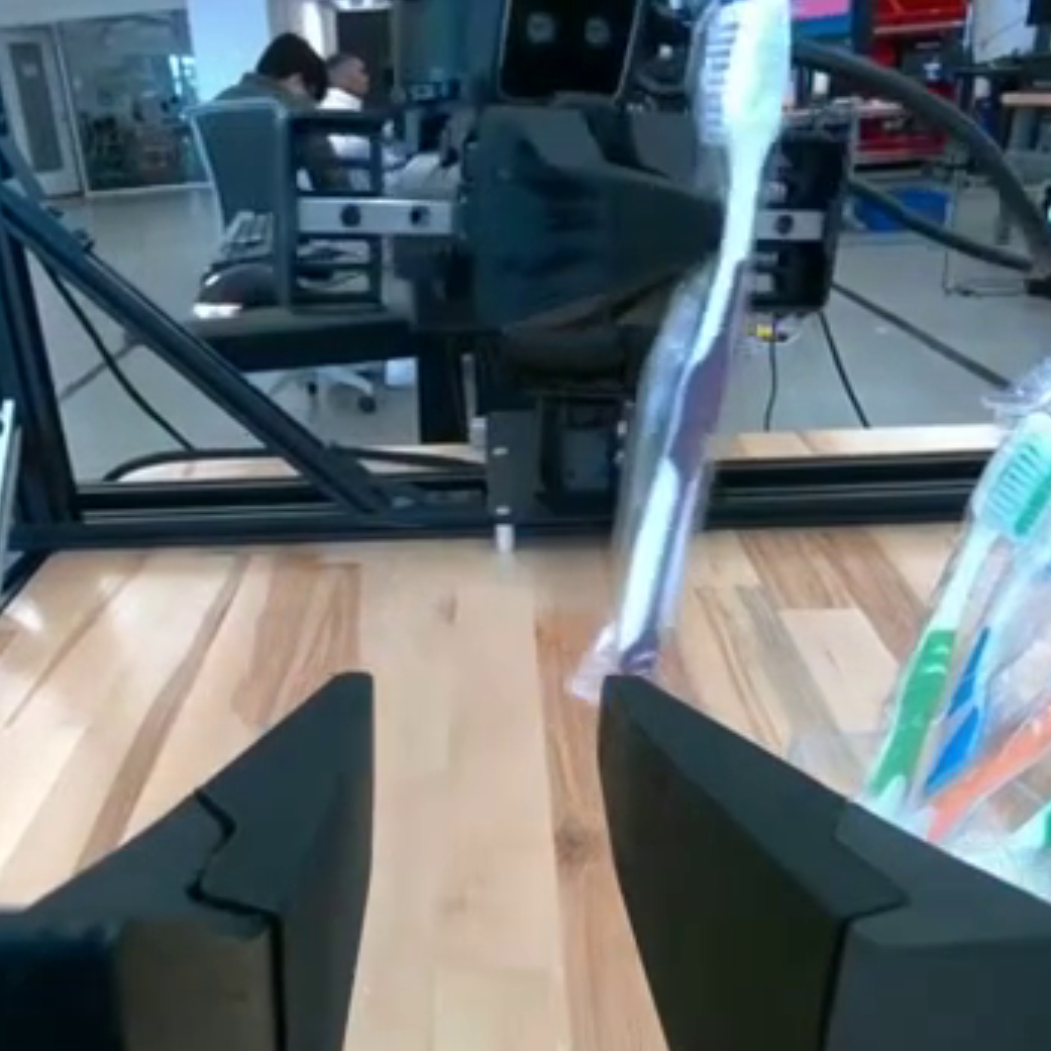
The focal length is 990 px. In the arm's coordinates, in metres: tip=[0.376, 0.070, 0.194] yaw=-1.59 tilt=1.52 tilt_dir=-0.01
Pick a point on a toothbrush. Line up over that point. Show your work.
Toothbrush: pixel (1031, 467)
Going straight down, the gripper lands: below the picture
Offset right in the picture ~ 0.143 m
Offset up in the picture ~ 0.135 m
Picture right, in the arm's axes = (cos(yaw), sin(yaw)) = (cos(-1.59), sin(-1.59)) = (-0.019, -1.000)
Picture up, in the arm's axes = (-sin(yaw), cos(yaw)) = (1.000, -0.019)
Move = offset right * picture right + offset up * picture up = 0.143 * (-0.019, -1.000) + 0.135 * (1.000, -0.019) = (0.132, -0.146) m
New position = tip + move = (0.376, 0.070) + (0.132, -0.146) = (0.508, -0.076) m
Distance to move = sqrt(0.132**2 + (-0.146)**2) = 0.197 m
Already lined up (within 0.02 m)? 0.197 >= 0.02, so no
